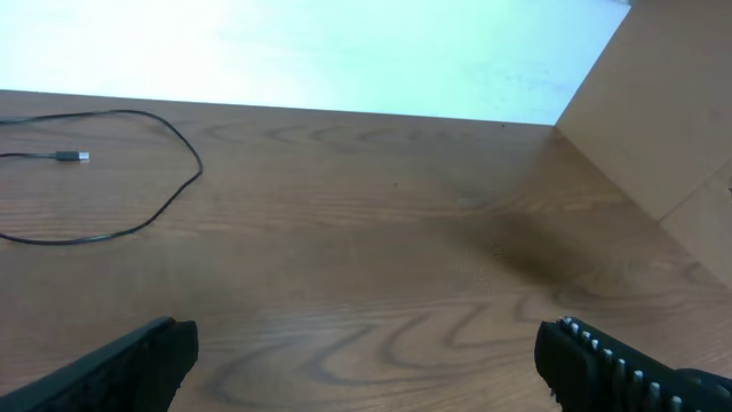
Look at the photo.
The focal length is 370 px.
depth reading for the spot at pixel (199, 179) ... 60.4 centimetres
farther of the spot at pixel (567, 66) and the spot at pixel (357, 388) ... The spot at pixel (567, 66)
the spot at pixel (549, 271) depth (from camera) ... 67.3 centimetres
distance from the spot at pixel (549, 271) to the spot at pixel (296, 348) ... 47.4 centimetres
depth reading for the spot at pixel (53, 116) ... 61.5 centimetres
